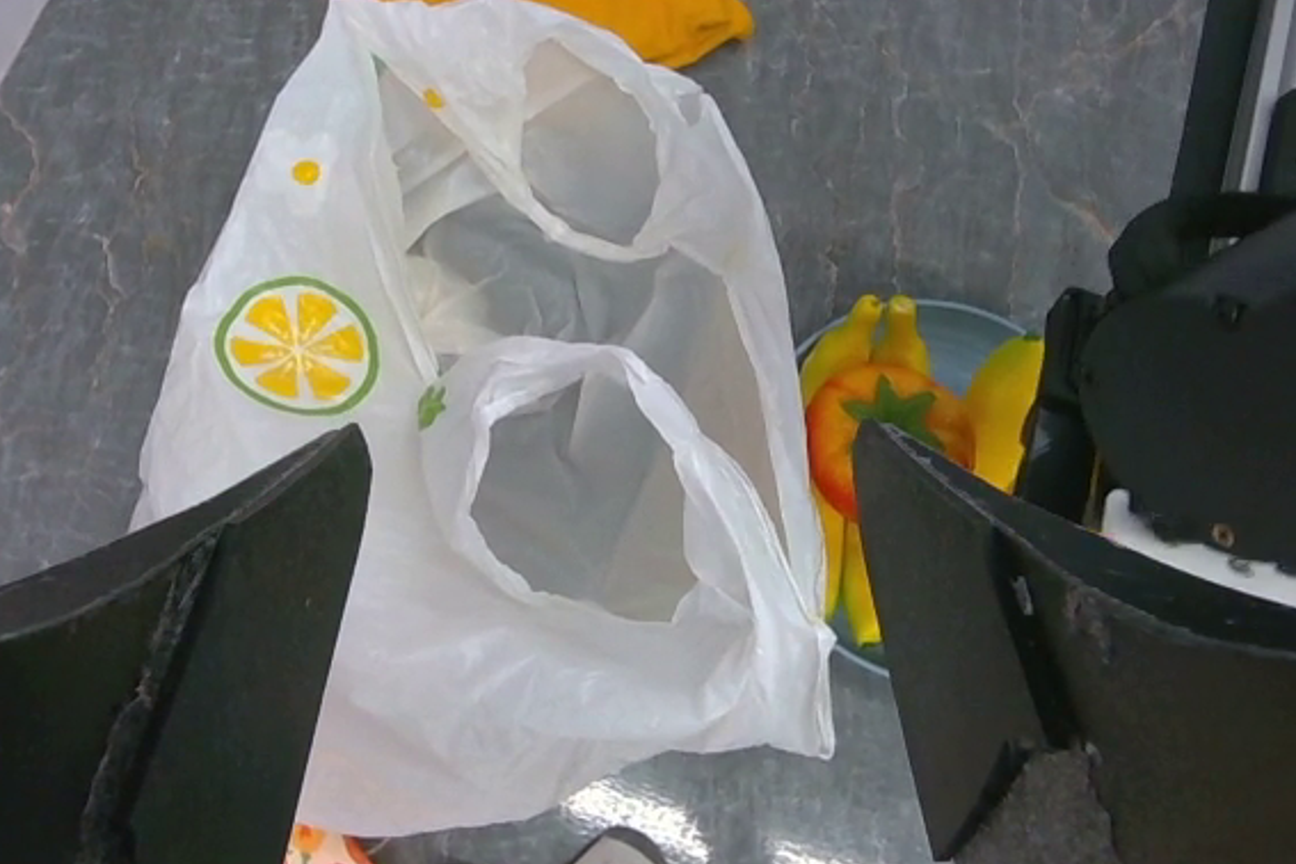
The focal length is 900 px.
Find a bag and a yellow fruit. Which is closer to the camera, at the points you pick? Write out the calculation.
Bag: at (497, 257), depth ≈ 52.1 cm
Yellow fruit: at (904, 348), depth ≈ 43.5 cm
Compare the depths: 43.5 < 52.1
Closer to the camera: yellow fruit
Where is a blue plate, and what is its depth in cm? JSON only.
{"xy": [963, 332], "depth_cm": 49.7}
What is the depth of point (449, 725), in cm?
28.9
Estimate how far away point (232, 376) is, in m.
0.35
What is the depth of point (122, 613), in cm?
7.7
